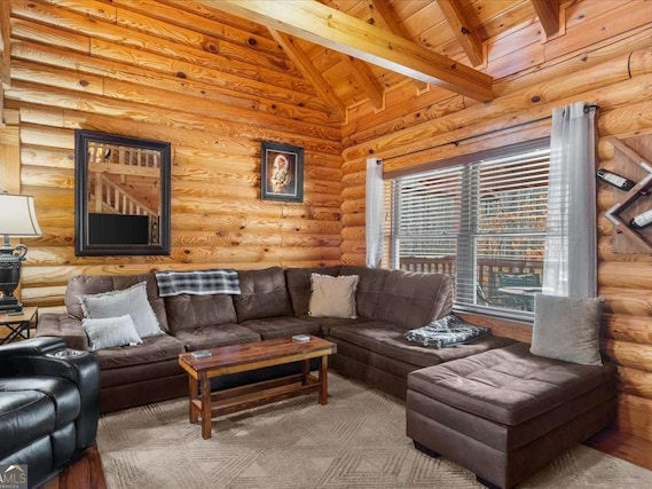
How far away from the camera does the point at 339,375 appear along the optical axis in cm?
372

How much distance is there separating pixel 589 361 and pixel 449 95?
256 cm

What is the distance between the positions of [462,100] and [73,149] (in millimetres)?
3527

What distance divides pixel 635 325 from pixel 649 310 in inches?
5.1

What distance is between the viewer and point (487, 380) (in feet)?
7.61

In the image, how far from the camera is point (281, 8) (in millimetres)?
2358

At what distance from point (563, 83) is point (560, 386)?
7.17 ft

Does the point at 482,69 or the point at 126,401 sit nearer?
the point at 126,401

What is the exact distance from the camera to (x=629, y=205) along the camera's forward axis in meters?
2.69

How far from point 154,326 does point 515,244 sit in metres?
3.04

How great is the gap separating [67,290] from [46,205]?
0.78m

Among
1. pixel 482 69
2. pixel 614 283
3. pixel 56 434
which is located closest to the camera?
pixel 56 434

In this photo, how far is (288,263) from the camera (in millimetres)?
4897

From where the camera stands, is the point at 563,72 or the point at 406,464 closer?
the point at 406,464

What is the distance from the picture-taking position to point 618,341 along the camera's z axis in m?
2.76

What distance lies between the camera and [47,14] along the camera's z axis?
3.47m

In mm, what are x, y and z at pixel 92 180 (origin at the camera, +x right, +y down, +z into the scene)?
(-2108, -578, 3672)

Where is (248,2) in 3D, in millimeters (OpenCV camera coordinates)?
(-422, -1306, 2214)

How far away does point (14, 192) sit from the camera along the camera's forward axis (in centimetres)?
333

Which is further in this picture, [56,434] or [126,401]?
[126,401]

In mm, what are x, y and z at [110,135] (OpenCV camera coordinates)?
(-1971, -995, 3729)

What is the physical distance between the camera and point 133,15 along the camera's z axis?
3821 mm

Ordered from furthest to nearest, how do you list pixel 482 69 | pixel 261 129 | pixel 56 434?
pixel 261 129 → pixel 482 69 → pixel 56 434
